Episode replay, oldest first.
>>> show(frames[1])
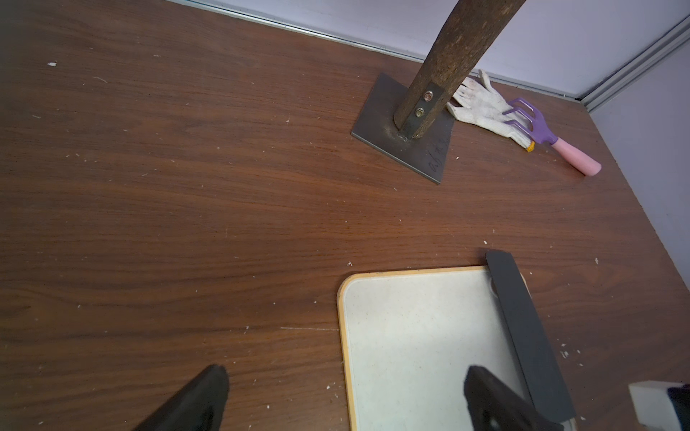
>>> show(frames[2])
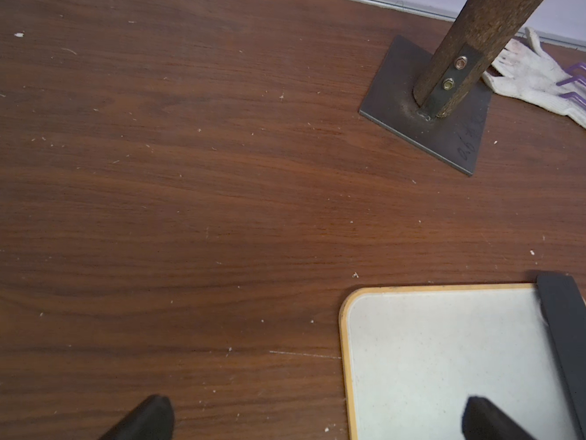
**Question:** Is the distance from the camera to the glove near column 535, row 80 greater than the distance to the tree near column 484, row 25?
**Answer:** Yes

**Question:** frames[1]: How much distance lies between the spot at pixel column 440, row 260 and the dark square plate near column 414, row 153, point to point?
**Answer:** 143 millimeters

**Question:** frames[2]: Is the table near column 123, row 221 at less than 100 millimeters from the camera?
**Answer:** No

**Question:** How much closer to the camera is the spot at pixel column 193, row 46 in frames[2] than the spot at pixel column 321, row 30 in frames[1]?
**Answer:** 75 millimeters

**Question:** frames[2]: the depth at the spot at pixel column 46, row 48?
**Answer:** 293 millimeters

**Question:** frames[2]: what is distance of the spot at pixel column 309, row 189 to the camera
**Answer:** 273 millimeters

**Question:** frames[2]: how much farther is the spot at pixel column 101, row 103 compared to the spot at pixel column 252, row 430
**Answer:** 80 millimeters

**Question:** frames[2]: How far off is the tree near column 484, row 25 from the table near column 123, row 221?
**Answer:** 325 millimeters

